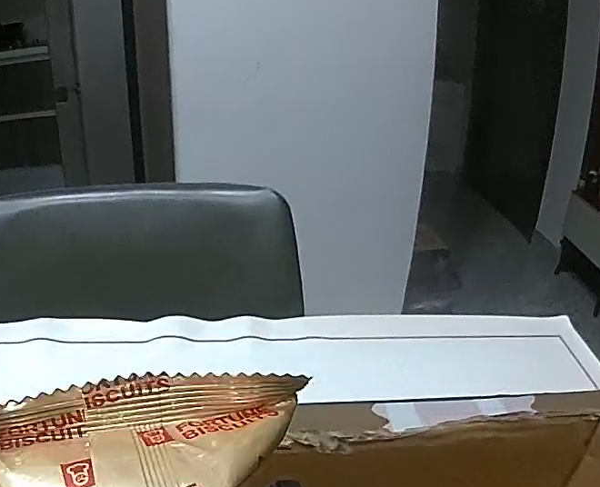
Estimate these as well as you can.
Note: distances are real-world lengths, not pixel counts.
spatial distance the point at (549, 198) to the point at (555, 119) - 37.9 cm
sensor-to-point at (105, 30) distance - 120.2 cm
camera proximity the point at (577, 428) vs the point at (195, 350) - the point at (577, 428)
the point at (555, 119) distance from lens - 247.2 cm
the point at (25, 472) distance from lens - 7.8 cm
